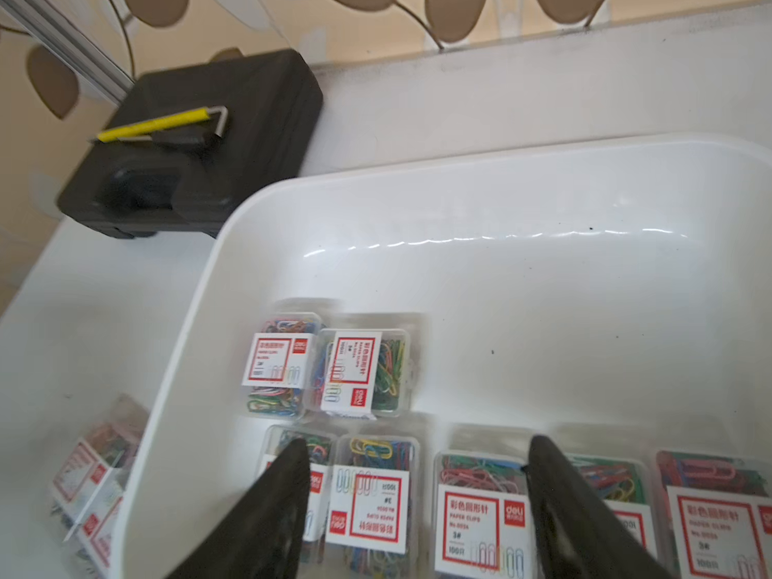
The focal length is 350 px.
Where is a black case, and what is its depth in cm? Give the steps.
Location: (141, 188)
Endpoints: (74, 172), (311, 132)
Span in the image = √((311 - 74)² + (172 - 132)²) = 240 px
True span ≈ 25.4 cm
Depth = focal length × true span / span in the image = 350 × 25.4 / 240 = 37.0 cm
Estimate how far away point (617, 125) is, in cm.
29.8
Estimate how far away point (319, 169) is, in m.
0.374
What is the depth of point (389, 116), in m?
0.378
